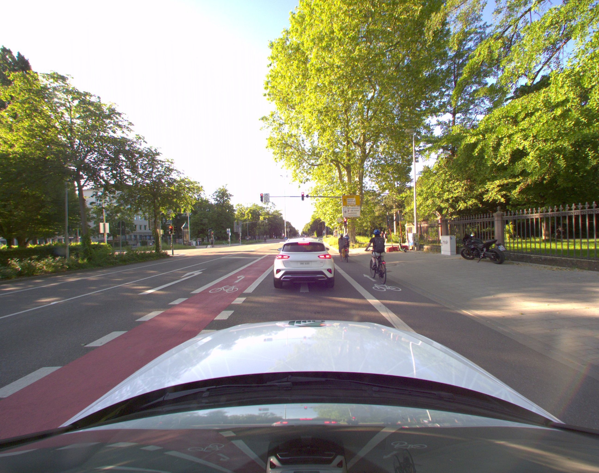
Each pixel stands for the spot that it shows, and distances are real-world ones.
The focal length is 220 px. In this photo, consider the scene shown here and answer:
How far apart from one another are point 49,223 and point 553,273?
107ft

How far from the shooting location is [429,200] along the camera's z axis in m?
16.1

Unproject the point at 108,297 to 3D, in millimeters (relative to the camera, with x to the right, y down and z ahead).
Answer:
(-5222, 1636, 5994)

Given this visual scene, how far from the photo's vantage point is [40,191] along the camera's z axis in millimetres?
14347

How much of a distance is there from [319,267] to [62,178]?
18.4 m

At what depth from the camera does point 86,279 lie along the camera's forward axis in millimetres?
9538

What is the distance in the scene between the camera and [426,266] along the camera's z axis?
9.44 m

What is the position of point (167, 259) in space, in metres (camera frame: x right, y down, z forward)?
(-11.25, 2.01, 18.50)

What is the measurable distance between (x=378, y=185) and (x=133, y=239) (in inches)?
3006

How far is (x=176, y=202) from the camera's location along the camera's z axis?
21.4m

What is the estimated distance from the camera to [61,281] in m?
9.26

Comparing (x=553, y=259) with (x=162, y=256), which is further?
(x=162, y=256)

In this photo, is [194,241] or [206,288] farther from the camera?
[194,241]

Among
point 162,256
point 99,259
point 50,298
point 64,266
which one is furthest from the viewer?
point 162,256

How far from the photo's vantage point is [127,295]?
611cm

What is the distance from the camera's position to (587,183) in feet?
59.3

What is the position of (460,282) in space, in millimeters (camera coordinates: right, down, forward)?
(4635, 1373, 6608)

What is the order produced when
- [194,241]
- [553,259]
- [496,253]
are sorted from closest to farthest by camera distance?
[553,259] < [496,253] < [194,241]

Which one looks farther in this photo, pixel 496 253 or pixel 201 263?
pixel 201 263

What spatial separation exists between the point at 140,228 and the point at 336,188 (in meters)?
75.2

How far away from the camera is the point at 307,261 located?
245 inches

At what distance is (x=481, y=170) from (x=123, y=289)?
567 inches

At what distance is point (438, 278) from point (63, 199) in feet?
88.4
